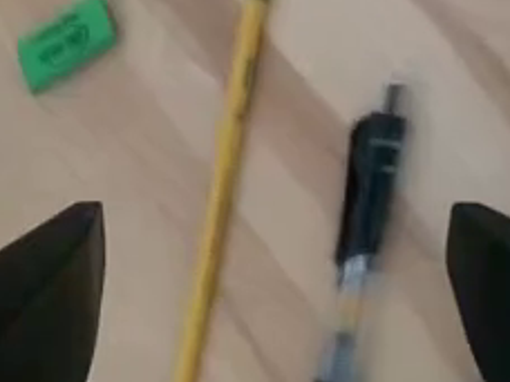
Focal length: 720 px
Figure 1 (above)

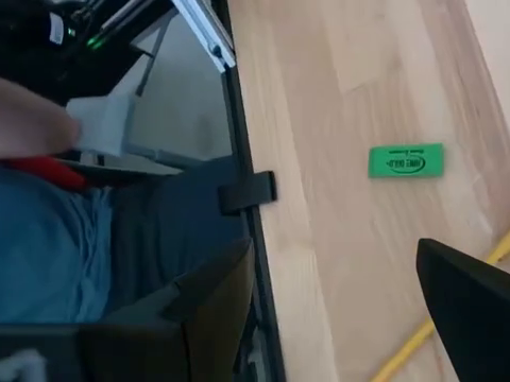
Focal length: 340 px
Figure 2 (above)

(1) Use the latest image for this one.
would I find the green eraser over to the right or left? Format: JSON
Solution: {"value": "right"}
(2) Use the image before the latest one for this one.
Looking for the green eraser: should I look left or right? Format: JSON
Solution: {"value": "left"}
